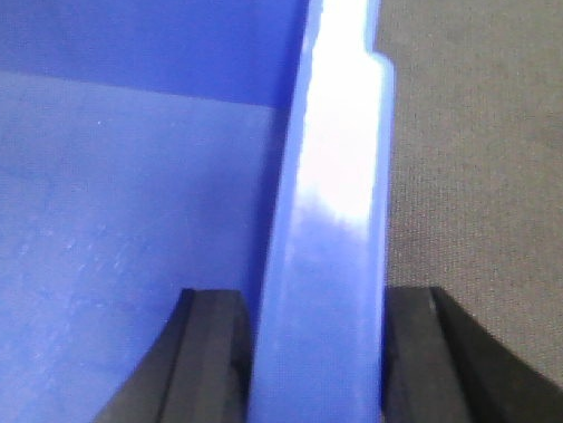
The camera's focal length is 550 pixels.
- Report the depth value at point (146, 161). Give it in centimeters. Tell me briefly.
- Point (146, 161) has a depth from the camera of 31.2 centimeters.
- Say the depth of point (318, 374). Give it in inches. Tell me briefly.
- The distance from the camera to point (318, 374) is 4.0 inches.
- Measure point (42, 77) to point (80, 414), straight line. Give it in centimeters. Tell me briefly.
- A string stretched from point (42, 77) to point (80, 414) would measure 19.5 centimeters.
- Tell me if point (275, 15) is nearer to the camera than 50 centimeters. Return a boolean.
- true
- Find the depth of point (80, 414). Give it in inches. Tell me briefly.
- The distance between the lens and point (80, 414) is 10.1 inches.
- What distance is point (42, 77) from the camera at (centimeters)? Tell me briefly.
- In camera coordinates, point (42, 77) has a depth of 33.6 centimeters.
